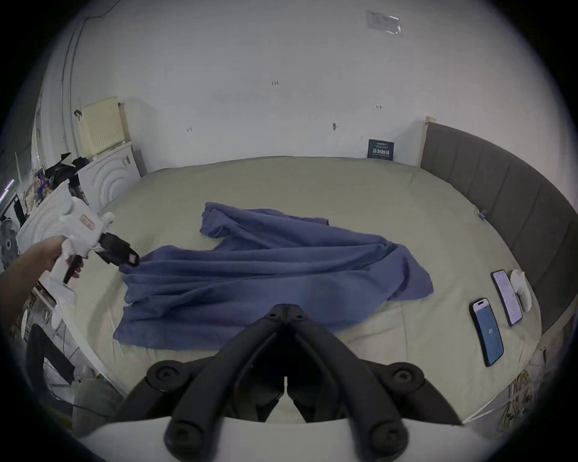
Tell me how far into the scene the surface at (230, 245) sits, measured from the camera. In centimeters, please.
34.2 cm.
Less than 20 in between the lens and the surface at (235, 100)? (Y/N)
N.
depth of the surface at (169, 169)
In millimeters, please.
1075 mm.
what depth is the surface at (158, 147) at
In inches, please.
40.2 in.
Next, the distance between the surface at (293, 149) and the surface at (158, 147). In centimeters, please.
110.8 cm.
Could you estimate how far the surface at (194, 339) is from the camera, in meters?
0.184 m.
